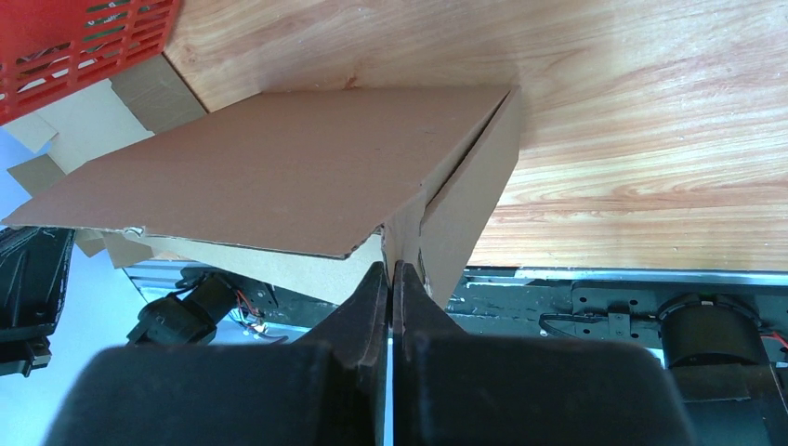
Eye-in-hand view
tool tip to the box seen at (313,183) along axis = 4.0cm
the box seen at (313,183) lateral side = left
